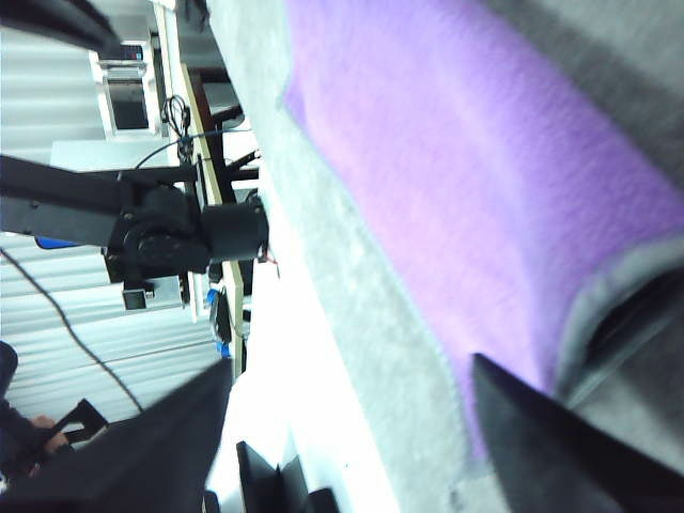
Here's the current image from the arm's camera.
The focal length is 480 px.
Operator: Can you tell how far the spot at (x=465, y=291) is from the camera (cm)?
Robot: 15.9 cm.
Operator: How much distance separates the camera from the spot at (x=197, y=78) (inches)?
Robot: 50.7 in.
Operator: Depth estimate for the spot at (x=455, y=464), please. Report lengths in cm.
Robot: 19.6 cm.
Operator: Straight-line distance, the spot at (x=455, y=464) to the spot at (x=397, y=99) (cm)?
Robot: 14.5 cm.
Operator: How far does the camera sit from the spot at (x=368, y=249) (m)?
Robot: 0.251 m.
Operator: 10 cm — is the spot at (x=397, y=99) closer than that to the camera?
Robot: No.
